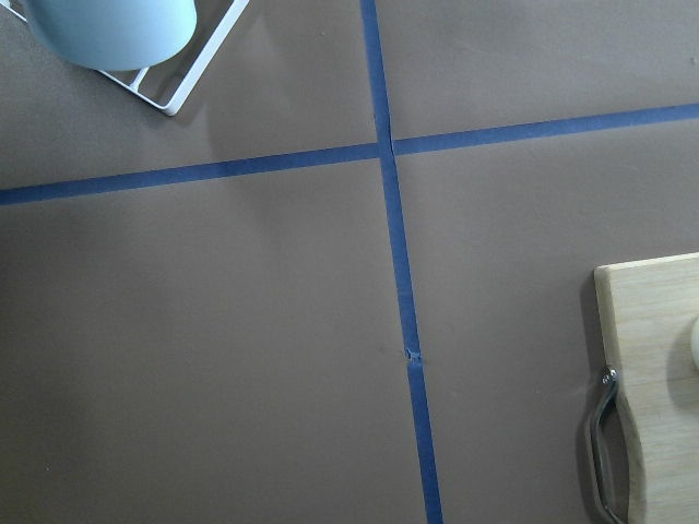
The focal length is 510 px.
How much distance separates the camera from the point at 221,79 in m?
0.327

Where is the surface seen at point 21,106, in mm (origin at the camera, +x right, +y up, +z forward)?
(-211, 102, 325)

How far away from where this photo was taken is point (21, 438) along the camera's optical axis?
1.046 feet

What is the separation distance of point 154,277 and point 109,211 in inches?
2.02

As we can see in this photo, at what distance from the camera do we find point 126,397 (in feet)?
1.052

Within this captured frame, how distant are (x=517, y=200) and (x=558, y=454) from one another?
164mm

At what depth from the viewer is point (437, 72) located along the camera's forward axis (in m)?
0.328

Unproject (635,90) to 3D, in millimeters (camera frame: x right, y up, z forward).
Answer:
(185, 114, 329)

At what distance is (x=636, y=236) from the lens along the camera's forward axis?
1.070 feet

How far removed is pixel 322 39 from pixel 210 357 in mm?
216

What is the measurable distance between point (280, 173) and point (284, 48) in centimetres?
8.1

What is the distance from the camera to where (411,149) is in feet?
1.072

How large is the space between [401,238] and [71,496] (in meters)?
0.264

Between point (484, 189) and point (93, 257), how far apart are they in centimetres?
25.3

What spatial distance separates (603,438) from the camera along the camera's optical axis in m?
0.321

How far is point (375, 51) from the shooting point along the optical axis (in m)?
0.328

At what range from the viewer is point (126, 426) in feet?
1.050

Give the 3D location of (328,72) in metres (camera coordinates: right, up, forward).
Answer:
(-0.014, 0.124, 0.328)
